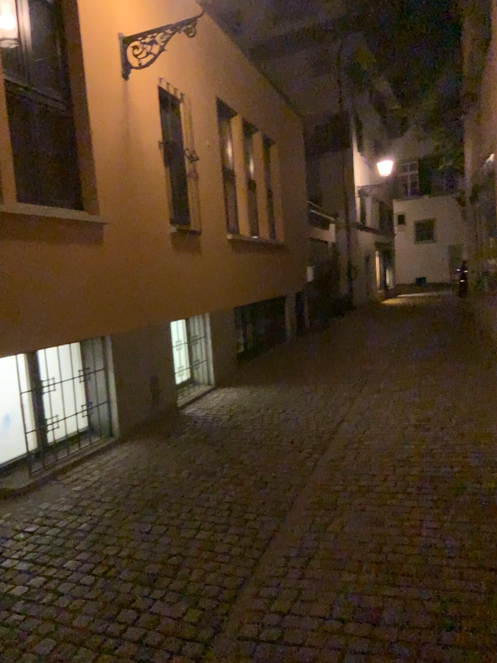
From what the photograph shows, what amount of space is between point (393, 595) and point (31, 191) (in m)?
3.62

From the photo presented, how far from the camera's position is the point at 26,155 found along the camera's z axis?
4.14 metres

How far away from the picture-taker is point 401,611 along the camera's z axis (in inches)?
96.5

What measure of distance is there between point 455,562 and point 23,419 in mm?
3282

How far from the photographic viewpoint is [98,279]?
495 centimetres

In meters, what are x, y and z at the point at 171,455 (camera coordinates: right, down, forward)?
(-0.66, 1.14, 4.80)

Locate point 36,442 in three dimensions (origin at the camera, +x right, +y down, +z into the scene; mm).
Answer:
(-1722, 967, 4512)

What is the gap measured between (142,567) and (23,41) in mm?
3752

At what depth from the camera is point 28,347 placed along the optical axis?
4.25 meters

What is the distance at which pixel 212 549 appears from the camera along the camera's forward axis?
3.15 meters

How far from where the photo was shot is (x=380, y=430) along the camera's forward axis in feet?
16.4

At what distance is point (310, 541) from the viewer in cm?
317

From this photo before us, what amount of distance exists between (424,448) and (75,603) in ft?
9.41

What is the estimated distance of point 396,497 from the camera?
3611 millimetres

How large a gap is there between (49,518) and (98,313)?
1.91 metres

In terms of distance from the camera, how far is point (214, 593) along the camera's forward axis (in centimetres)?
273

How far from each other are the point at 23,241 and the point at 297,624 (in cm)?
321

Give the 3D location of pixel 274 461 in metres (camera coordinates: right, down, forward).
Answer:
(0.22, 1.12, 4.54)
